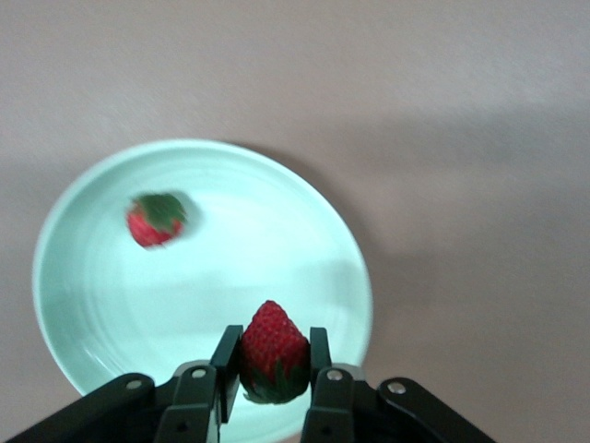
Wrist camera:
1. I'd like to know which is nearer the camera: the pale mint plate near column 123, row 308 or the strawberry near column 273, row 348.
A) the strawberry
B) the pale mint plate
A
